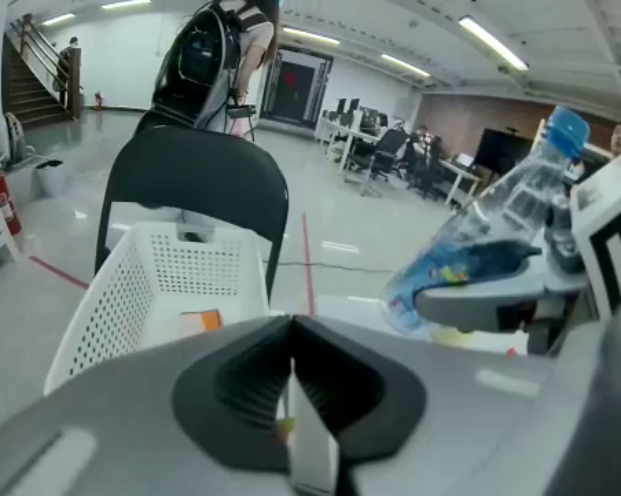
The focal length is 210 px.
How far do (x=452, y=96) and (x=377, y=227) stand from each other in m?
4.975

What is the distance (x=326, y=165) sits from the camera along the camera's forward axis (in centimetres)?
350.8

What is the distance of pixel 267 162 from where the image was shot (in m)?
0.392

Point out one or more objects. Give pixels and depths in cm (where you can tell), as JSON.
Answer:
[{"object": "bottle", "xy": [502, 212]}, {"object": "basket", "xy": [165, 287], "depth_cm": 43.2}]

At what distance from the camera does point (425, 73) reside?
133.02 inches

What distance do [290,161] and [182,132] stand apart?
2999 mm

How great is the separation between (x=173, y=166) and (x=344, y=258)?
1.275 meters

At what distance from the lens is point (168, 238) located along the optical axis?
0.363m

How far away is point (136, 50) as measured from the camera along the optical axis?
2013 mm

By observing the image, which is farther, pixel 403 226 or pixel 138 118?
pixel 138 118

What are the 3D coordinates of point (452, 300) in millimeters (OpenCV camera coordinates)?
(101, 40, 136)

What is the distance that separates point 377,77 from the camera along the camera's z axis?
4177 millimetres

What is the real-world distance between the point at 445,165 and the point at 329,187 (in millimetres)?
2871

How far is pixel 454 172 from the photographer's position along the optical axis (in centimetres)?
385.1

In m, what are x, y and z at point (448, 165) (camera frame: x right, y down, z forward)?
(2.812, -1.545, 3.584)

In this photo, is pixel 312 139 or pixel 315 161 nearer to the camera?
pixel 315 161

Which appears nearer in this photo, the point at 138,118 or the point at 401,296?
the point at 401,296

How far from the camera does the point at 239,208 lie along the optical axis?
0.404 m
